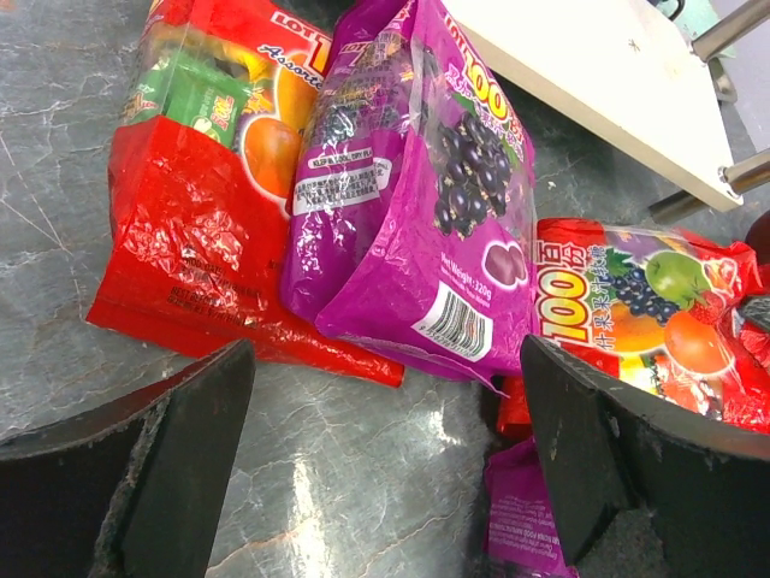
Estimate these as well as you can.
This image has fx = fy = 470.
After the wrist spins the camera 360 degrees about its viewing axis, where does the red bag at x=199, y=189 appear, right or left?
Answer:
left
Is the strip of image to the left of the purple candy bag at x=522, y=541 narrower than the strip to its right?
Answer:
no
